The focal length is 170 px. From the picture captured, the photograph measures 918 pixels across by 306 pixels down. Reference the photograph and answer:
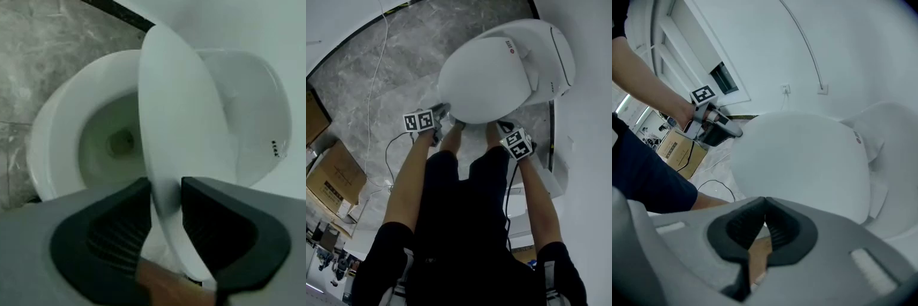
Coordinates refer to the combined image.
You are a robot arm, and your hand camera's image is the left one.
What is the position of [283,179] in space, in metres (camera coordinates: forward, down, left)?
(0.686, 0.153, -0.567)

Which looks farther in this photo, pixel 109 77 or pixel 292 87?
pixel 292 87

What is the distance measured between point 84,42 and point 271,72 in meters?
0.75

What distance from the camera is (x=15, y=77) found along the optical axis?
1.541ft

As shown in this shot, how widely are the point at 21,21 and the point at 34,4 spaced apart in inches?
4.23

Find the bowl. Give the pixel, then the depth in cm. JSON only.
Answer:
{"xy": [75, 138], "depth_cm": 21.4}

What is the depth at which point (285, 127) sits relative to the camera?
42.4cm

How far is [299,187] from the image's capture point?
0.64 m

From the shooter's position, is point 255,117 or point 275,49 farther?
point 275,49

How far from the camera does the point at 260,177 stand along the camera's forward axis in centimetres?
47.3

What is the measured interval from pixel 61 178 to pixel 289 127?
0.55m

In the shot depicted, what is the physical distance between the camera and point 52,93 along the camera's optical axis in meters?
0.57

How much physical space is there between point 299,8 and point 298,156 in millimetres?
678

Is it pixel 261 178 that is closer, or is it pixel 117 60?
pixel 117 60

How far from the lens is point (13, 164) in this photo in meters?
0.49

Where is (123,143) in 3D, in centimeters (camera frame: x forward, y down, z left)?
(58.7, -2.9, 9.6)

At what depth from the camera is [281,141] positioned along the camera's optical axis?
436 mm

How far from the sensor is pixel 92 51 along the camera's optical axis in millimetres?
667
